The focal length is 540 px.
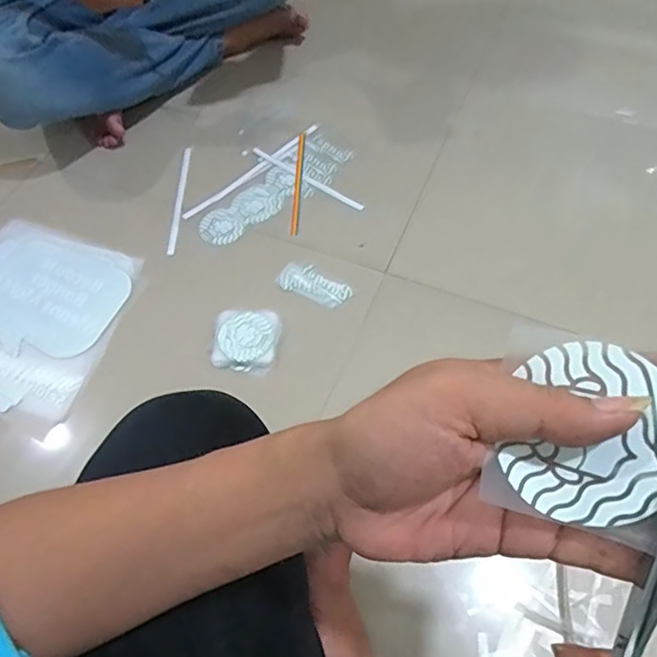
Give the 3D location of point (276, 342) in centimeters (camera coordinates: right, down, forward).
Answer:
(-6.6, 1.8, 68.9)

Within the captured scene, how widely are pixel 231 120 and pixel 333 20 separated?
0.354 metres

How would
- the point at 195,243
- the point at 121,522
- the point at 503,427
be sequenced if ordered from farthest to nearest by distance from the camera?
1. the point at 195,243
2. the point at 121,522
3. the point at 503,427

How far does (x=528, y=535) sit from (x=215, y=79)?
38.12 inches

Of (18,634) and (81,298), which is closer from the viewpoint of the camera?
(18,634)

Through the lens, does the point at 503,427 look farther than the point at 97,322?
No

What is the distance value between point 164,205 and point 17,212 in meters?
0.223

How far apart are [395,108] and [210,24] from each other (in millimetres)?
347

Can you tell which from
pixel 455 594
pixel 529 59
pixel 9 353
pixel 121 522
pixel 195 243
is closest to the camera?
pixel 121 522

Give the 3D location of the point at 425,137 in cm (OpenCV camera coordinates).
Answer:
(15.5, -30.6, 86.3)

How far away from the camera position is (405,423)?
20.1 centimetres

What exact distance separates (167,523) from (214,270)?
1.749 feet

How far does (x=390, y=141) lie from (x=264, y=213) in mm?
241

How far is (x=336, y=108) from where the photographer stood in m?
0.927

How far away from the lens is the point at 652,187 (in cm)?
74.9

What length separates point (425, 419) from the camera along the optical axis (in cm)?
19.8

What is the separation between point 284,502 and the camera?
246 mm

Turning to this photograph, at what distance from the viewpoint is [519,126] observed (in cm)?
84.6

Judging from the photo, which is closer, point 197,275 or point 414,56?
point 197,275

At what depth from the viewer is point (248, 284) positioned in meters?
0.740

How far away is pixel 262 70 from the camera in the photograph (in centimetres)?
98.2

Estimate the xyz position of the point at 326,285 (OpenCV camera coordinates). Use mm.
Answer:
(-3, -59, 736)

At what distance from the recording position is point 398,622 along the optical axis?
0.541 meters
